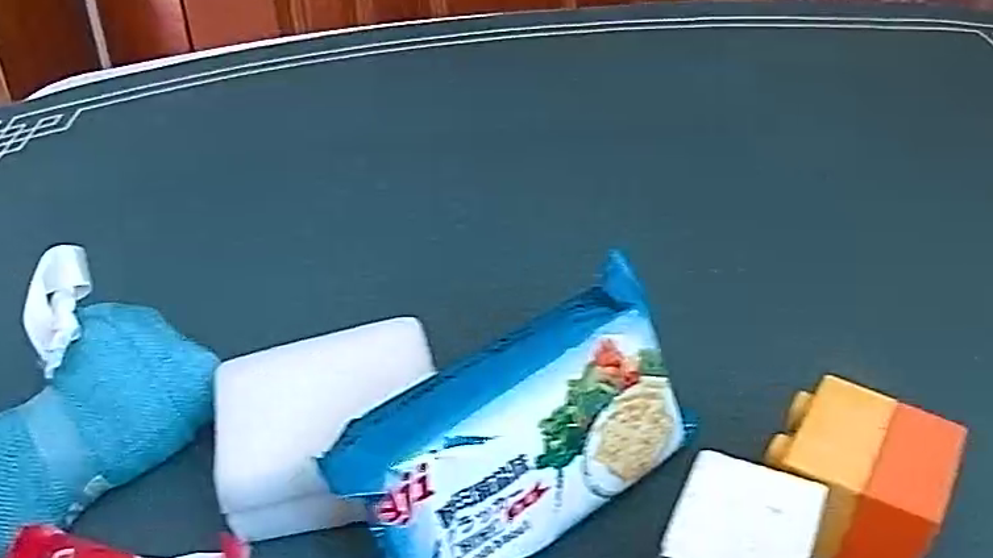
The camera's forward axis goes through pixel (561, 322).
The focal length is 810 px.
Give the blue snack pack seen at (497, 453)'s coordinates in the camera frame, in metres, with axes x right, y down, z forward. (-0.016, 0.018, 0.168)
